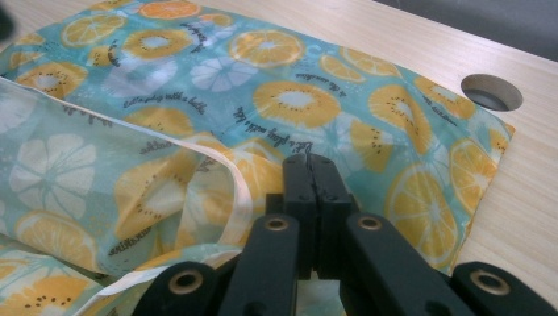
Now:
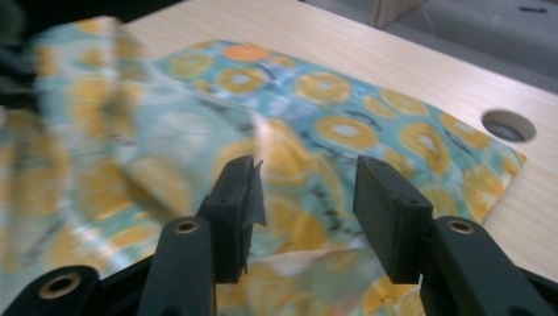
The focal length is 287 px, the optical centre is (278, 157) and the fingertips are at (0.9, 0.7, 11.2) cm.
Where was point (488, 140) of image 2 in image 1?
[473, 108]
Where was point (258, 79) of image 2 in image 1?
[181, 41]
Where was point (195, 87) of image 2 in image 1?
[92, 56]
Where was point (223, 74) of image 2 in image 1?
[134, 37]
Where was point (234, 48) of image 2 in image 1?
[156, 4]
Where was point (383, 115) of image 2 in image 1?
[346, 77]
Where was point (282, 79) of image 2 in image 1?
[213, 39]
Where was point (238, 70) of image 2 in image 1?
[156, 31]
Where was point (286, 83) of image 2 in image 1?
[218, 43]
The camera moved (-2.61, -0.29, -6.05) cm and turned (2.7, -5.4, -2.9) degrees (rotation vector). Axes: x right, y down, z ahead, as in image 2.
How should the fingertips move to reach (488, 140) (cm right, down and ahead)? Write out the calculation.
Match in image 1: (473, 108)
Lens distortion: small
Corrected for the turn = (473, 108) rotated by (-2.7, 5.4, 2.9) degrees = (516, 130)
Parallax in x = 516 - 488 = 28 px
Pixels from centre = 516 - 278 = 238 px
Depth = (focal length * move right - pixels from centre * move ahead) / parallax = (287 * (-2.61) - 238 * (-6.05)) / 28 = (-749.07 - (-1439.9)) / 28 = 690.83 / 28 = 24.7 cm
Right of the camera: about 18.3 cm
Down from the camera: about -1.5 cm
Offset = (right, down, depth) - fingertips = (18.3, -1.5, 24.7) - (0.9, 0.7, 11.2) = (17.4, -2.2, 13.5) cm
Would closing now pinch that exact spot? no
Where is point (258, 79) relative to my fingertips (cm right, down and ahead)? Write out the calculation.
Match in image 1: (181, 41)
Lens distortion: small
Corrected for the turn = (181, 41) rotated by (-2.7, 5.4, 2.9) degrees = (217, 55)
Parallax in x = 217 - 258 = -41 px
Pixels from centre = 217 - 278 = -61 px
Depth = (focal length * move right - pixels from centre * move ahead) / parallax = (287 * (-2.61) - (-61) * (-6.05)) / (-41) = (-749.07 - 369.05) / (-41) = -1118.12 / (-41) = 27.3 cm
Right of the camera = (x - centre x) * depth / focal length = (258 - 278) * 27.3 / 287 = -1.9 cm
Down from the camera = (y - centre y) * depth / focal length = (79 - 157) * 27.3 / 287 = -7.4 cm
Offset = (right, down, depth) - fingertips = (-1.9, -7.4, 27.3) - (0.9, 0.7, 11.2) = (-2.8, -8.1, 16.1) cm
Would closing now pinch that exact spot? no
